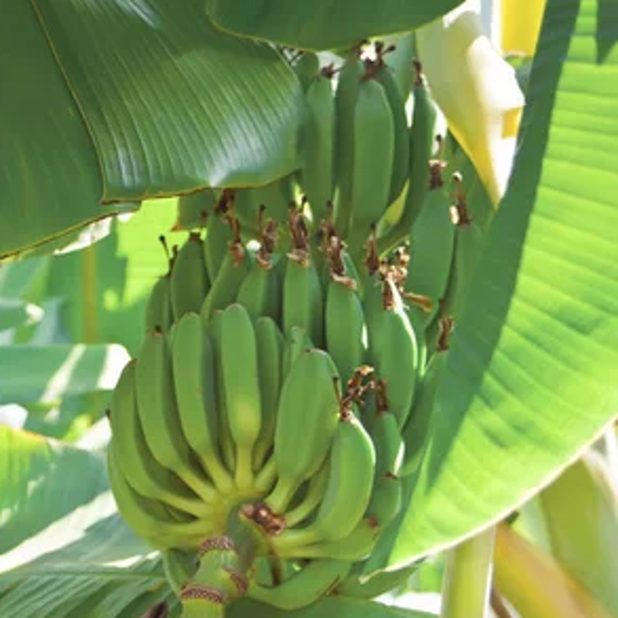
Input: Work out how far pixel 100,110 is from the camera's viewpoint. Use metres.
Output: Roughly 1.48 metres from the viewpoint.
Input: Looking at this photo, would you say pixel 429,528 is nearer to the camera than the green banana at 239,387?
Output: Yep
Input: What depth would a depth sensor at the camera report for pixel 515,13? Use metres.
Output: It's about 1.90 metres away.
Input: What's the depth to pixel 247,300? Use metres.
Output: Approximately 1.60 metres.
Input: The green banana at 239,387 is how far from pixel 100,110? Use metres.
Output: roughly 0.22 metres
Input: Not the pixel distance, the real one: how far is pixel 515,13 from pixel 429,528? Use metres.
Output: Best guess: 0.80 metres.
